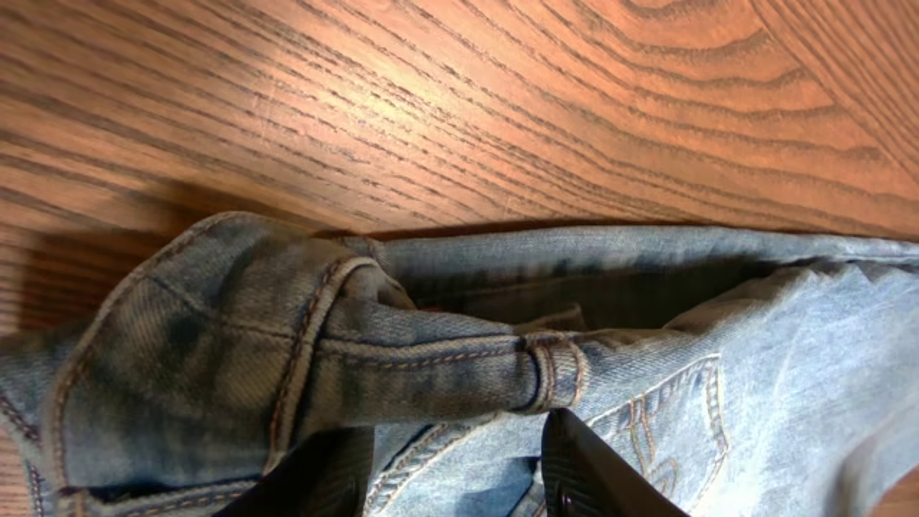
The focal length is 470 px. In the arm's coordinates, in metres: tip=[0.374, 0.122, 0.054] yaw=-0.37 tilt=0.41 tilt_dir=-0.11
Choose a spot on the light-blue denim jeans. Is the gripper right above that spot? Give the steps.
Light-blue denim jeans: pixel (253, 359)
Going straight down, the gripper lands at: (433, 387)
Offset right in the image ≈ -0.037 m
Offset up in the image ≈ 0.009 m
Image right, in the arm's axes = (cos(yaw), sin(yaw)) = (cos(-0.37), sin(-0.37)) = (0.932, -0.362)
Image up, in the arm's axes = (-sin(yaw), cos(yaw)) = (0.362, 0.932)
Move = offset right * image right + offset up * image up = -0.037 * (0.932, -0.362) + 0.009 * (0.362, 0.932) = (-0.031, 0.022) m
Goal = tip + move = (0.374, 0.122) + (-0.031, 0.022) = (0.343, 0.144) m
Length of the move = sqrt((-0.031)^2 + 0.022^2) = 0.038 m
Lined up (within 0.02 m)? 0.038 >= 0.02, so no
